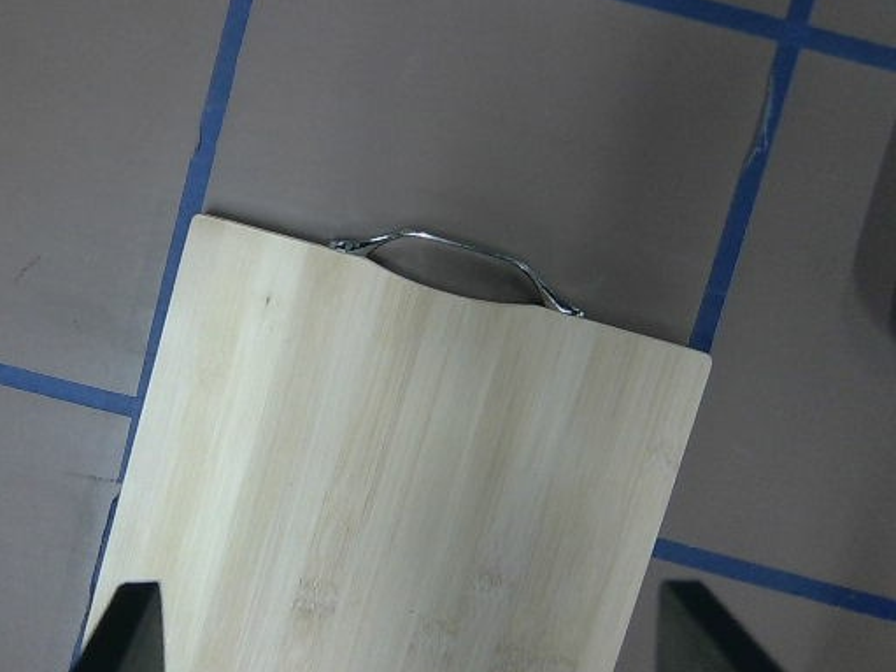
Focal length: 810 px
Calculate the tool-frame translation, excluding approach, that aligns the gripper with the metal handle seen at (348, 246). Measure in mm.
Left 10mm / up 63mm.

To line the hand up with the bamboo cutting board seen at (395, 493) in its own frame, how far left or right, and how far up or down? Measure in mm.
Right 11mm / down 48mm.

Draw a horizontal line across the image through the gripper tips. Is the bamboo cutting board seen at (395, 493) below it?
No.

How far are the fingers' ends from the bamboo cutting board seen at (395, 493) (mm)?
Around 210mm.

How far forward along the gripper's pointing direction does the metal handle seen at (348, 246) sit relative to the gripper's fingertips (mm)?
Around 219mm.

